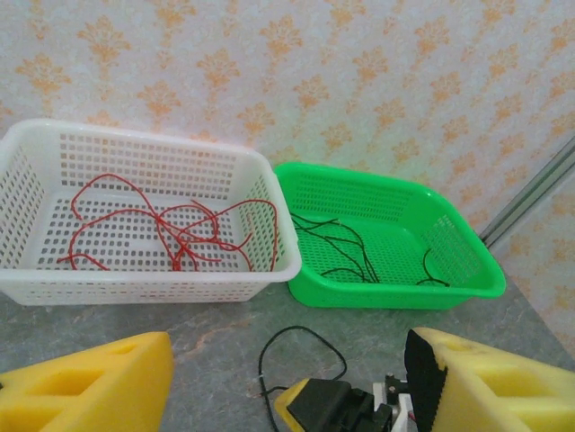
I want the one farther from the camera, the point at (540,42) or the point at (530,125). The point at (530,125)
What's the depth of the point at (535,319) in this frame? 26.3 inches
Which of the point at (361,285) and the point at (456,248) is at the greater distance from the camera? The point at (456,248)
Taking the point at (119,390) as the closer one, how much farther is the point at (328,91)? 18.5 inches
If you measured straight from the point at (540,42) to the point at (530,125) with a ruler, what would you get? 6.4 inches
